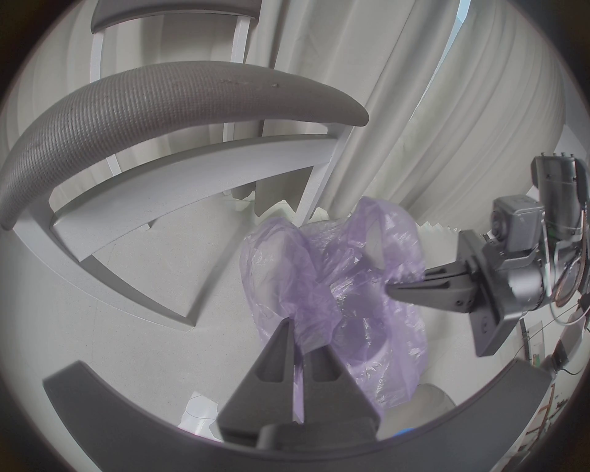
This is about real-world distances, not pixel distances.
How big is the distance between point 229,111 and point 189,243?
485 mm

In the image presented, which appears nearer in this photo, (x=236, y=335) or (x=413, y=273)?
(x=413, y=273)

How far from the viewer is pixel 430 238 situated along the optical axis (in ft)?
2.759

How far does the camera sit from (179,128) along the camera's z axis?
6.3 cm

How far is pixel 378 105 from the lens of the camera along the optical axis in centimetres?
32.9

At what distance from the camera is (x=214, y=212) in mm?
544

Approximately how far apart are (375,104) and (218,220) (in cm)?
61.6

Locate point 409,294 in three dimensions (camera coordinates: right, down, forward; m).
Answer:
(0.093, 0.047, 0.107)

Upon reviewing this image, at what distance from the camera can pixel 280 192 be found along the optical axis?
22.64 inches

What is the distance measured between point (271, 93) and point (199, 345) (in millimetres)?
476

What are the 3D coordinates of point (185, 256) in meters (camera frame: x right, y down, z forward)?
(-0.333, 0.058, 0.423)

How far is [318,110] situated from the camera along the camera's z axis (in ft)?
0.400

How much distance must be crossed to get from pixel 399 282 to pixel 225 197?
639 mm

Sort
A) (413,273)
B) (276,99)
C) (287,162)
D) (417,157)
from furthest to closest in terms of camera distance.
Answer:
(417,157)
(287,162)
(413,273)
(276,99)

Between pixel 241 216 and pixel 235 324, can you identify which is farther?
pixel 241 216

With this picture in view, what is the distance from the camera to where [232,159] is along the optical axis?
117mm

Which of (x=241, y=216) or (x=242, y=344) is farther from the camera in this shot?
(x=241, y=216)

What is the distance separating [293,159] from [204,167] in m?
0.109

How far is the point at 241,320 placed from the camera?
1.218 feet

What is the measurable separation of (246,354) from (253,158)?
0.411m

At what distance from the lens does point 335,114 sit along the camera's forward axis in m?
0.138

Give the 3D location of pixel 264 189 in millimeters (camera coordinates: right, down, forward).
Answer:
(-96, -153, 495)

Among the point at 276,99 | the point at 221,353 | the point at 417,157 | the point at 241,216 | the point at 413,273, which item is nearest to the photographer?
the point at 276,99
